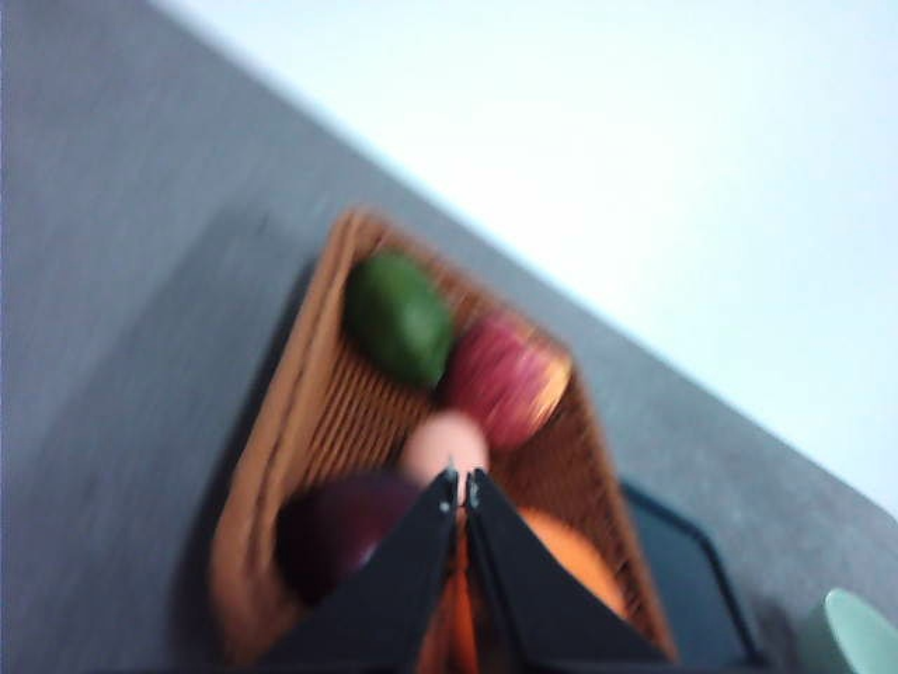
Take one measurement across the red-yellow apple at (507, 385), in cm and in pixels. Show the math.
Physical size ≈ 6.8 cm
Opposite edges: (456, 347), (549, 417)
Size in the image = √((549 − 456)² + (417 − 347)²) = 116 px
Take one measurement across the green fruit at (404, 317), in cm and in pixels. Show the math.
Physical size ≈ 5.9 cm
Opposite edges: (366, 356), (437, 286)
Size in the image = √((437 − 366)² + (356 − 286)²) = 100 px
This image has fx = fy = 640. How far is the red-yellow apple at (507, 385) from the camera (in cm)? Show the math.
Depth = focal length × physical size ÷ size in the image = 640 × 6.8 ÷ 116 = 37.5 cm
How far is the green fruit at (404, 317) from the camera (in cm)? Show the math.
Depth = focal length × physical size ÷ size in the image = 640 × 5.9 ÷ 100 = 37.8 cm
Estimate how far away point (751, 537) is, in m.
0.60
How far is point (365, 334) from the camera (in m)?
0.37
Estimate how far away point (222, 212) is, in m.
0.42
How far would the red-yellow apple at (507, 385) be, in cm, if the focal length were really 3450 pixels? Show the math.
Depth = focal length × physical size ÷ size in the image = 3450 × 6.8 ÷ 116 = 202.2 cm
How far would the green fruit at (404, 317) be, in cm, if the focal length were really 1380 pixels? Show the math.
Depth = focal length × physical size ÷ size in the image = 1380 × 5.9 ÷ 100 = 81.4 cm
